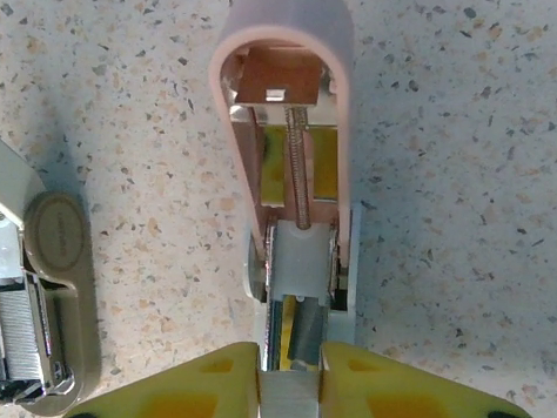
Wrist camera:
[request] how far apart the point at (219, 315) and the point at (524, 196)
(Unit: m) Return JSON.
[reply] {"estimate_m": 0.091}
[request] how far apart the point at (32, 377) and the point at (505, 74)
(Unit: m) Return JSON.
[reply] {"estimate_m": 0.154}
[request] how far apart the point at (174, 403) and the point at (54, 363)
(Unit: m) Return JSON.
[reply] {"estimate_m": 0.077}
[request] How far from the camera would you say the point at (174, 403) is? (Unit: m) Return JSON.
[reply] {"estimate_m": 0.072}
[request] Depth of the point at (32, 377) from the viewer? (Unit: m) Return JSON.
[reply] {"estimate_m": 0.129}
